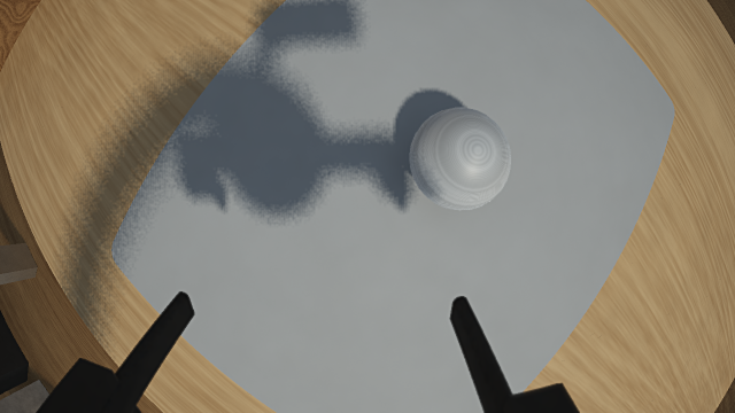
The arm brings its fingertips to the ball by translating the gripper 63 mm right, 52 mm up and 39 mm forward.
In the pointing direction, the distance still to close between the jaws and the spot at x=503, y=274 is 68 mm.
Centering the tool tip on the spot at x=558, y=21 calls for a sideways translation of 181 mm right.
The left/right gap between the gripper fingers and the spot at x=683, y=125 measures 353 mm right.
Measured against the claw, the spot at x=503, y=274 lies right.
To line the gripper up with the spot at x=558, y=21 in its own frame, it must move 160 mm up.
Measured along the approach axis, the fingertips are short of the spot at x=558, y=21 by 130 mm.
